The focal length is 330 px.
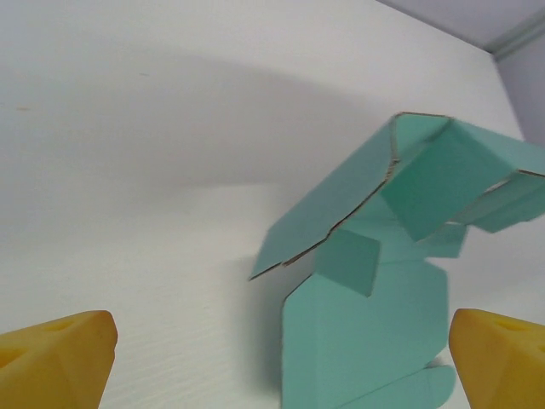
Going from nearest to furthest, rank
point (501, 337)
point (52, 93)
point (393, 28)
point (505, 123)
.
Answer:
point (501, 337), point (52, 93), point (393, 28), point (505, 123)

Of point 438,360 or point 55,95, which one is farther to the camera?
point 438,360

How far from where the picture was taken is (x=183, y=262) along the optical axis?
225 millimetres

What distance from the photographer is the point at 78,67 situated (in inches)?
8.88

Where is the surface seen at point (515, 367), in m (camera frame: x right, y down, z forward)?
(0.051, 0.034, 0.068)

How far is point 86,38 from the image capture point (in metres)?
0.234

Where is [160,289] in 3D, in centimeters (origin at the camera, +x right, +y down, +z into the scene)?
(-7.0, 5.4, 21.2)

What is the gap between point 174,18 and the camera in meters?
0.281

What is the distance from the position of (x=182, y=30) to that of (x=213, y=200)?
0.499ft

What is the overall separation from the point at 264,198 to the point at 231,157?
1.71 inches

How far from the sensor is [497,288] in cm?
43.7

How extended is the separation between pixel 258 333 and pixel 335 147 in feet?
0.653

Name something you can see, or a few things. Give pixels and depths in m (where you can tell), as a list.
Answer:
- paper box (366,341)
- smooth white bench (128,128): 0.232 m

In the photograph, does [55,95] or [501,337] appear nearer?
[501,337]

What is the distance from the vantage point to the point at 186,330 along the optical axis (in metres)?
0.214

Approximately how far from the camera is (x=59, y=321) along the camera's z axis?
84 millimetres

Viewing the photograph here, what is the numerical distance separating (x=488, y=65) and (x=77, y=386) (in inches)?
33.16

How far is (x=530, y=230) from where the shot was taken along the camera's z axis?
0.546 m
